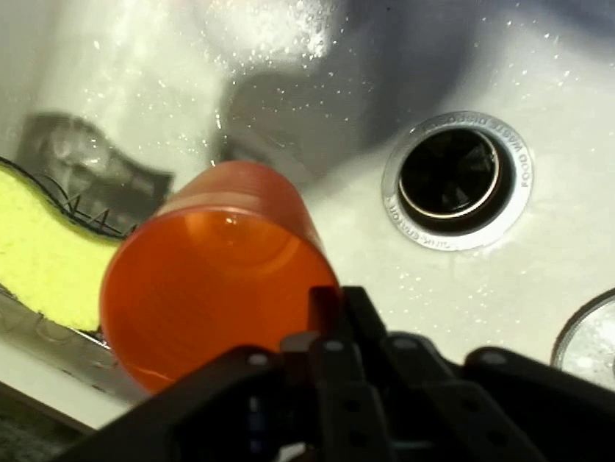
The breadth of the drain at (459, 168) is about 11.3 cm.
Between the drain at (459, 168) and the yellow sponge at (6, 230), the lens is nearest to the yellow sponge.
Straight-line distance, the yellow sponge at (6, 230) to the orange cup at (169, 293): 16.5 cm.
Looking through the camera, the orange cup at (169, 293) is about 20.6 cm away.
